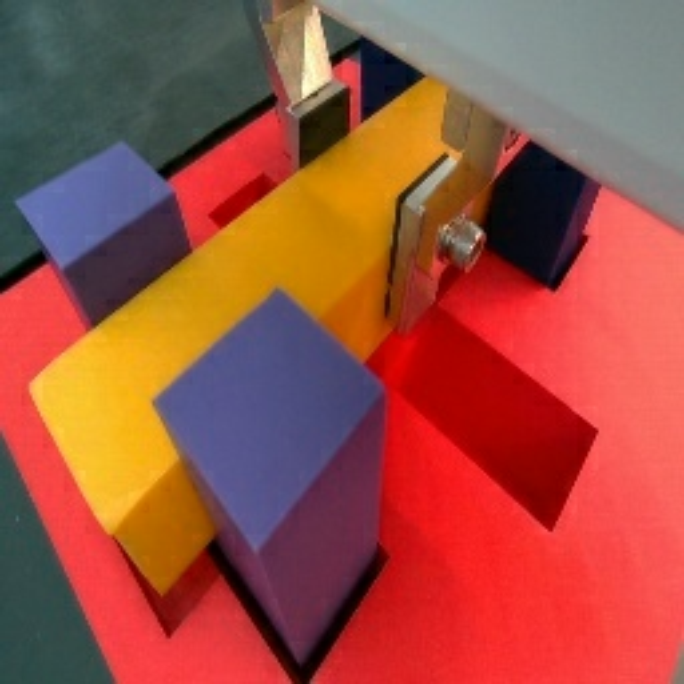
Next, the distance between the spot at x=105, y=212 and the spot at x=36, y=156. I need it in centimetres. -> 21.3 cm
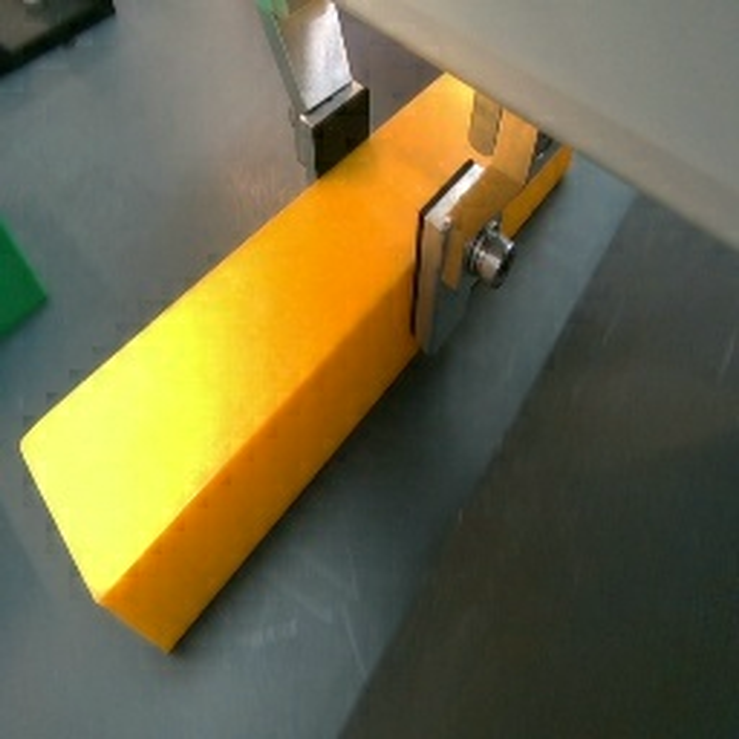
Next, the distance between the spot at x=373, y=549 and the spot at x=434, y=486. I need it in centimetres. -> 2.3 cm
